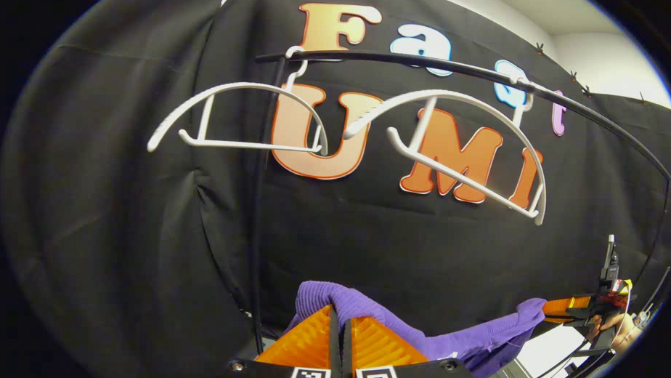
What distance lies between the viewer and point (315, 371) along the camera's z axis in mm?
60

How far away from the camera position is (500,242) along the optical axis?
2.542 feet

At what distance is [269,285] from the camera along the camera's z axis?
33.11 inches

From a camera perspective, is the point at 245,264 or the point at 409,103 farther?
the point at 245,264

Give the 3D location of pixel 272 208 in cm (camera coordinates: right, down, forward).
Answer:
(-20.5, 7.0, 73.5)

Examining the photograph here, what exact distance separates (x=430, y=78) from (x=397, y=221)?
21.69 inches

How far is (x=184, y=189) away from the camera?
0.636 metres

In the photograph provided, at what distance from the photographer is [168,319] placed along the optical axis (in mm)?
507

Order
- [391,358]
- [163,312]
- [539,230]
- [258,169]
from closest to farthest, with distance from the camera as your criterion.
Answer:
[391,358] → [258,169] → [163,312] → [539,230]

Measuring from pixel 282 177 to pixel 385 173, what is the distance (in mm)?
316

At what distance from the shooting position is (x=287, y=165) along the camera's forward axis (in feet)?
2.226

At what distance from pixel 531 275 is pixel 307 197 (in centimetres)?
124.7

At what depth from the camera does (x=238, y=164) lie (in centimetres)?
71.4

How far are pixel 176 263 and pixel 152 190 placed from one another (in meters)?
0.280

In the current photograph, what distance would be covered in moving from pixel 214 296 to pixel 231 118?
72.9 centimetres

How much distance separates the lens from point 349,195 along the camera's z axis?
0.719 meters

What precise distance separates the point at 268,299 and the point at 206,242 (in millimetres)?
397

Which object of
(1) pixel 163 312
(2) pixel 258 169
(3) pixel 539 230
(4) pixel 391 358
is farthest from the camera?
(3) pixel 539 230

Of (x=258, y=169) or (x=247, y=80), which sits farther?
(x=247, y=80)

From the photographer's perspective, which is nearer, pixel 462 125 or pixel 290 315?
pixel 462 125

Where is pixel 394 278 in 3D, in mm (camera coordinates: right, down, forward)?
(224, 383, 803)

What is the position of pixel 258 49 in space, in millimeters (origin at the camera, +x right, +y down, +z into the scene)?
(-250, -513, 596)

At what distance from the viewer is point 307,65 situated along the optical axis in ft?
1.986
